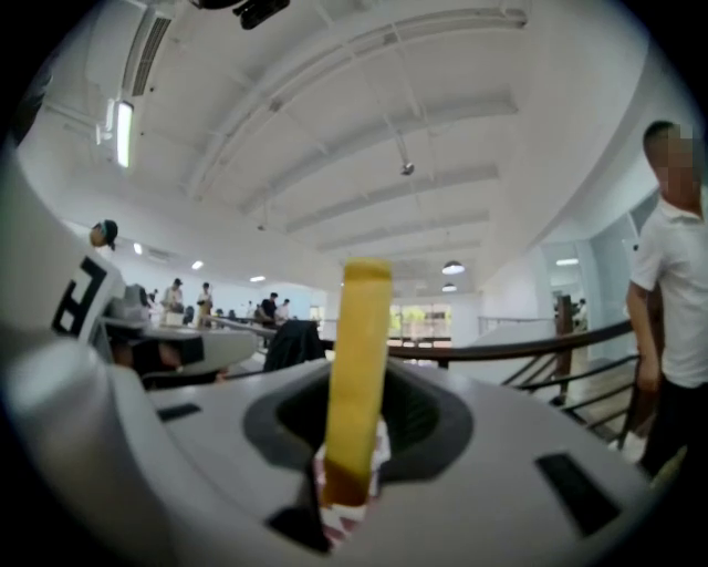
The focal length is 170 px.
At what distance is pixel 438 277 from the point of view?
231.45 inches

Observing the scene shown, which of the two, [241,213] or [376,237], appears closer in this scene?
[241,213]

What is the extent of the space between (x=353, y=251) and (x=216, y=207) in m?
4.125

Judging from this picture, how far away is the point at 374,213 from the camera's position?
385.1 cm

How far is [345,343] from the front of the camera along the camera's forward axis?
3.01 inches

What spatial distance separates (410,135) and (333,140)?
1.154 metres

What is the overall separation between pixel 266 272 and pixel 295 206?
8.057 feet

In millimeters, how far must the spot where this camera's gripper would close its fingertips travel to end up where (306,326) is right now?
840

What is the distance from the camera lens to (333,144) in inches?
85.35

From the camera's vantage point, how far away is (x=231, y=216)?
338.7 cm

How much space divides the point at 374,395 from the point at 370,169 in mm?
3334

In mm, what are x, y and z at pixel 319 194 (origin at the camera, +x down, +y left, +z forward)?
(-1833, 816, 3318)

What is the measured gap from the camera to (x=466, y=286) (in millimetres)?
5335

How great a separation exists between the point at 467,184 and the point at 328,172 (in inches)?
105.92

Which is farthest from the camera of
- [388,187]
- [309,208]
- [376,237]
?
[376,237]

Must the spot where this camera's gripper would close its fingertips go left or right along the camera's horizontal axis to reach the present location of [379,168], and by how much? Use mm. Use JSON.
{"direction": "right", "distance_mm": 419}

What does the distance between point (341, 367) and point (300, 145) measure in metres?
3.086

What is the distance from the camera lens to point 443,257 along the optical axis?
17.373 feet

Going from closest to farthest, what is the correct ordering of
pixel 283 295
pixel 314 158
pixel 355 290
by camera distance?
pixel 355 290 → pixel 314 158 → pixel 283 295

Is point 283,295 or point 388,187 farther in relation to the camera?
point 283,295

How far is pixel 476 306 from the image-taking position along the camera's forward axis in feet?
16.855

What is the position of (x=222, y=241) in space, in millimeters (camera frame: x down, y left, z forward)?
(-1017, 3639, 3755)

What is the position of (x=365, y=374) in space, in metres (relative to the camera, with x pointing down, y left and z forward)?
(0.046, -0.004, 0.074)

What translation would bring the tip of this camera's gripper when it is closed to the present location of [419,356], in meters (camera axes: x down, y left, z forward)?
(0.331, -0.321, 0.657)

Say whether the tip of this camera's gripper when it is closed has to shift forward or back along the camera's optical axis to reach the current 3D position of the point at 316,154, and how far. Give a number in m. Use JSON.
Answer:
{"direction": "forward", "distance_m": 2.224}

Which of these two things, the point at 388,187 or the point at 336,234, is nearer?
the point at 388,187

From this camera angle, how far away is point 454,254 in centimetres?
499.2
